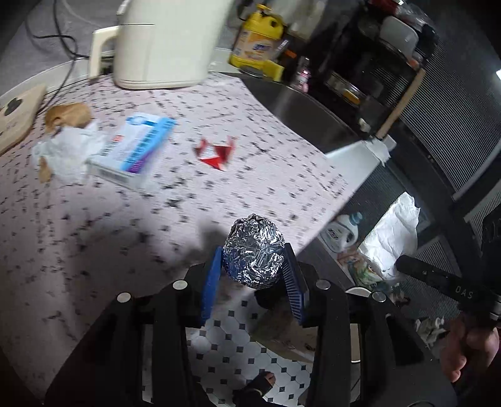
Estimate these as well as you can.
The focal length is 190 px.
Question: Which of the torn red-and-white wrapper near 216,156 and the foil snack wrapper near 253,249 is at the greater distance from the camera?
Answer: torn red-and-white wrapper

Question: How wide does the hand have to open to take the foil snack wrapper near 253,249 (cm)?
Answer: 3.6

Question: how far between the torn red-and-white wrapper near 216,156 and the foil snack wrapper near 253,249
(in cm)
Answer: 16.2

